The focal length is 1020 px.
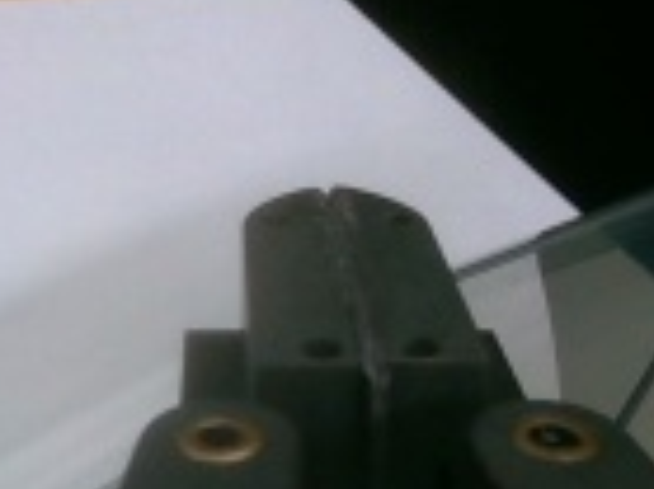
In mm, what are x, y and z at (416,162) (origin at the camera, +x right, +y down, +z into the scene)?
(40, -39, 479)

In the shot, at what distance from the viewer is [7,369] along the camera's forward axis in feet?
0.85

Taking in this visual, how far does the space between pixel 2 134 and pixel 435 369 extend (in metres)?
0.27

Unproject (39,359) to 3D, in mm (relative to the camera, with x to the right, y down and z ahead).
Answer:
(-77, 31, 267)

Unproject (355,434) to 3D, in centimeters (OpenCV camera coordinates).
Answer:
(0.2, 1.5, 8.2)

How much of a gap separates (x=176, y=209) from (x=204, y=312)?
1.84 inches

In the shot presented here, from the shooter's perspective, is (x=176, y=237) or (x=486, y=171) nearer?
(x=176, y=237)

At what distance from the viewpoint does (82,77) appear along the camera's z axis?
1.220 feet

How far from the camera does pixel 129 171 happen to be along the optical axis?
1.142ft

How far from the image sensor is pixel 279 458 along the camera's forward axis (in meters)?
0.07

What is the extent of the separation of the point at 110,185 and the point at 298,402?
26.7 cm

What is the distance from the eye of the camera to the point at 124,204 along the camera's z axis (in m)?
0.33

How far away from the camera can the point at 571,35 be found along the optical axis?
3.324ft

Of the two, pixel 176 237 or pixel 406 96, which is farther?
pixel 406 96

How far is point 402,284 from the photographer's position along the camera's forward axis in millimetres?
93

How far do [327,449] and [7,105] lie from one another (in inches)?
11.11

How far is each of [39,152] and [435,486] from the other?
271 millimetres

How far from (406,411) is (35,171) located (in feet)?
0.86

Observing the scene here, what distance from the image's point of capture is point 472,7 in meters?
1.06

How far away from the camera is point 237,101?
0.42 m
